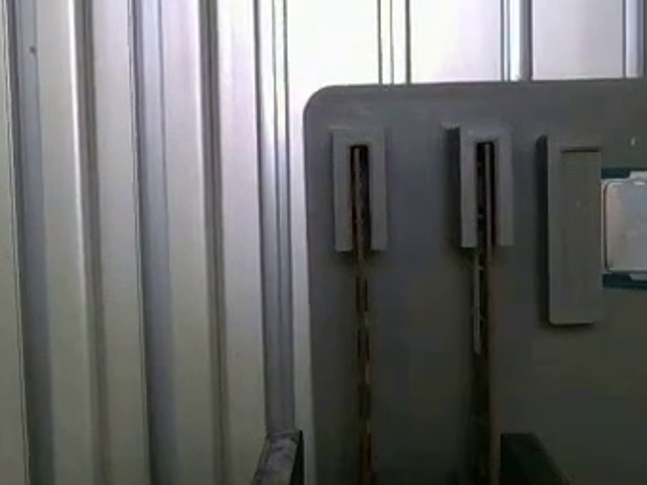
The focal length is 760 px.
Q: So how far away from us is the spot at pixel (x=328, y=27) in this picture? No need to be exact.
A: 23 cm
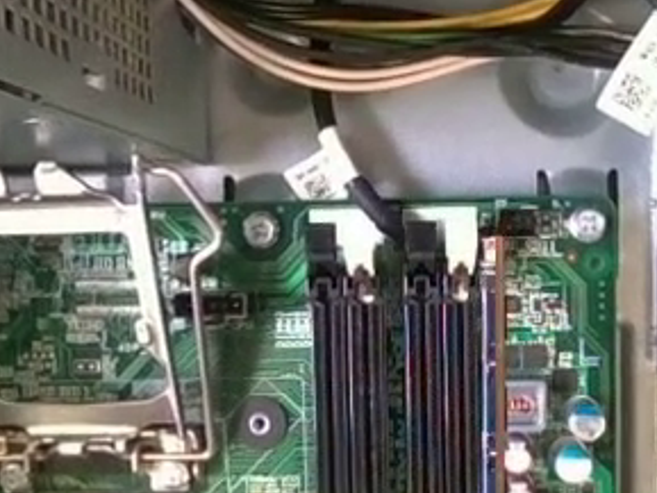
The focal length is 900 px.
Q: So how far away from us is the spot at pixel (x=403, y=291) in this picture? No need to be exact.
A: 20 cm
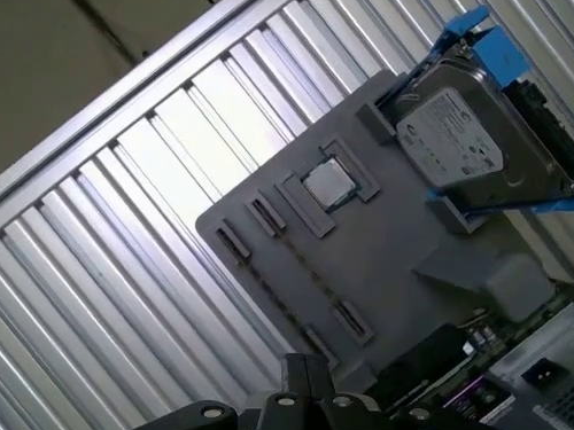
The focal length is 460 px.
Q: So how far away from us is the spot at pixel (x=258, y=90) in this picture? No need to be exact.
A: 37 cm
